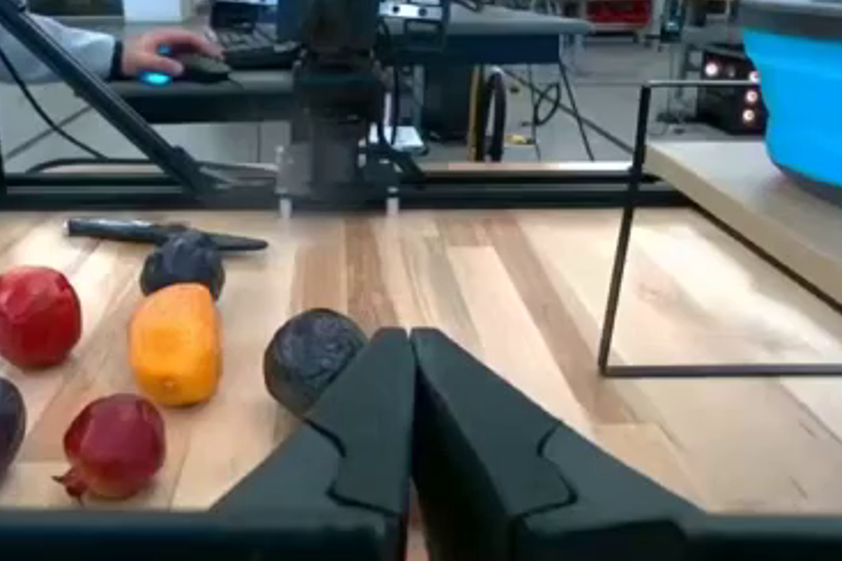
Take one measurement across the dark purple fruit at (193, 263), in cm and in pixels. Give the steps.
Physical span ~ 5.2 cm
Edges: (147, 260), (222, 265)
Span in pixels = sqrt((222 - 147)**2 + (265 - 260)**2) = 75 px
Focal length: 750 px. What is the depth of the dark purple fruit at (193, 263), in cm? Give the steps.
Depth = focal length * physical span / span in pixels = 750 * 5.2 / 75 = 52.0 cm
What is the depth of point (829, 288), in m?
0.251
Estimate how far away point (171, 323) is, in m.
0.423
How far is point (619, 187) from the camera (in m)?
0.786
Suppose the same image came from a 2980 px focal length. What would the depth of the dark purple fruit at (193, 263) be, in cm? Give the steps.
Depth = focal length * physical span / span in pixels = 2980 * 5.2 / 75 = 206.6 cm
